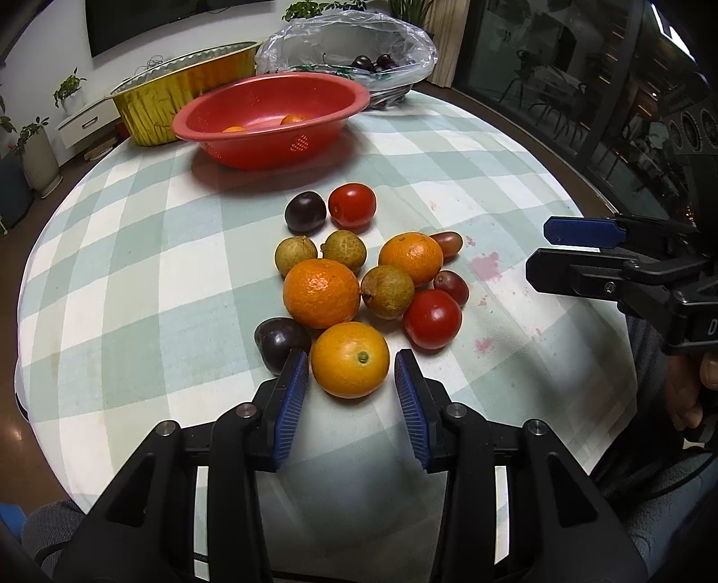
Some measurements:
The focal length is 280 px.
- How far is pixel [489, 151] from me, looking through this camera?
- 299 mm
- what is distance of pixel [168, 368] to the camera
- 129 mm
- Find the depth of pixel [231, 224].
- 191 mm
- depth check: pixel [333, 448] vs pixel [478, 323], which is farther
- pixel [478, 323]
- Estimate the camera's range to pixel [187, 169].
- 233 mm
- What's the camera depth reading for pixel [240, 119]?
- 272 mm
